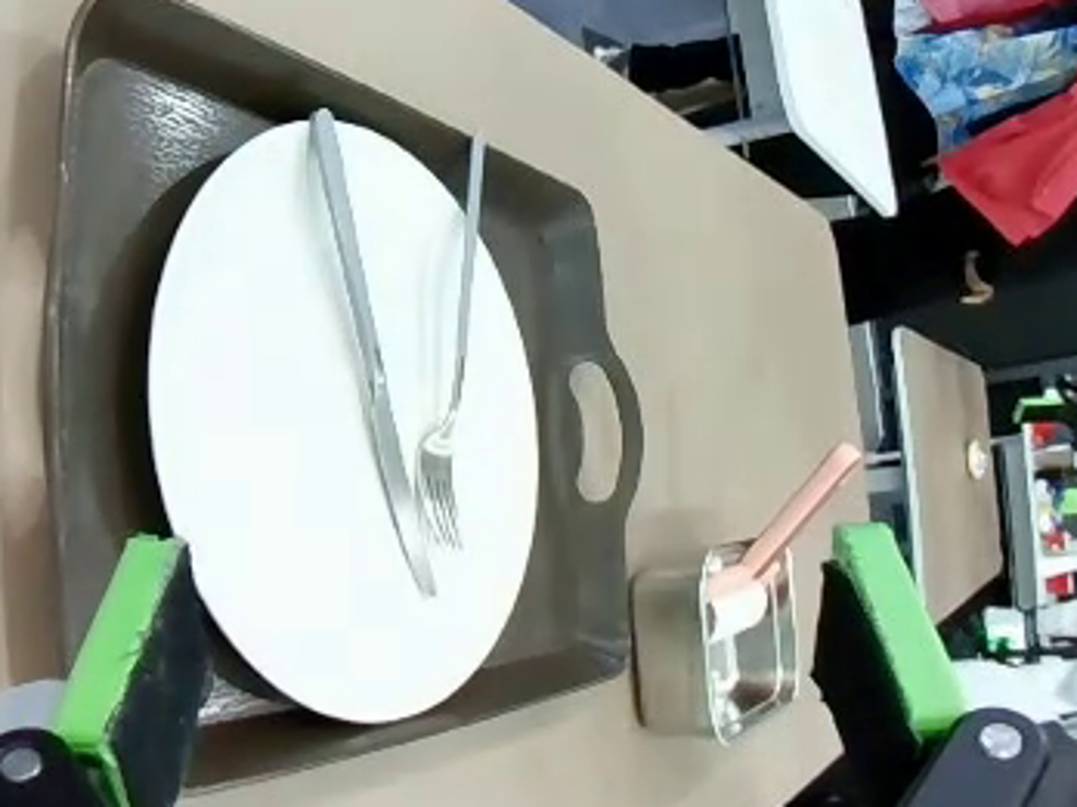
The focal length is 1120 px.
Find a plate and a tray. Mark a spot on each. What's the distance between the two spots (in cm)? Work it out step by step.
Plate: pixel (283, 480), depth ≈ 42.9 cm
Tray: pixel (128, 140), depth ≈ 41.2 cm
Offset across the image ≈ 14.4 cm
Depth offset = 42.9 − 41.2 = 1.7 cm
Total distance = √(offset across the image² + depth offset²) = √(14.4² + 1.7²) = 14.5 cm
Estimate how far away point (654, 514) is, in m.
0.74
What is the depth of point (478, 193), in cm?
55.4
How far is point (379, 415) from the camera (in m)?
0.48
